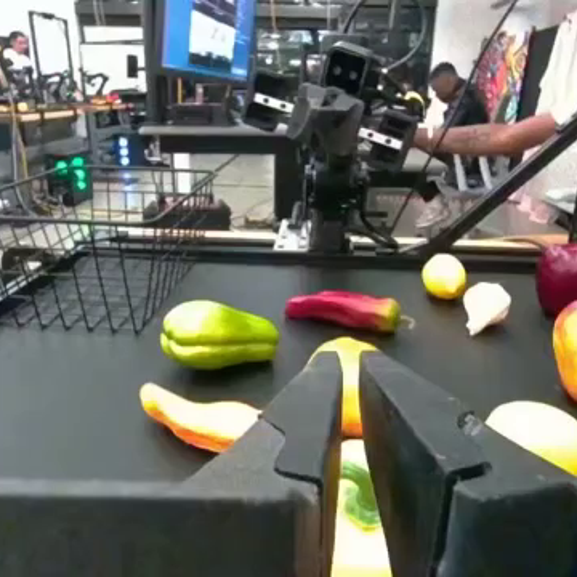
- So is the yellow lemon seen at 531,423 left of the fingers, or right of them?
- Right.
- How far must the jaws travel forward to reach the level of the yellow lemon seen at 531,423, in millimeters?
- Around 180 mm.
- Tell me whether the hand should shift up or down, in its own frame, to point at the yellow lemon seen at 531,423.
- Down.
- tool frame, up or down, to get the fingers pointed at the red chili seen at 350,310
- Down.
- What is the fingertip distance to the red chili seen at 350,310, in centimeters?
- Around 43.7 cm.
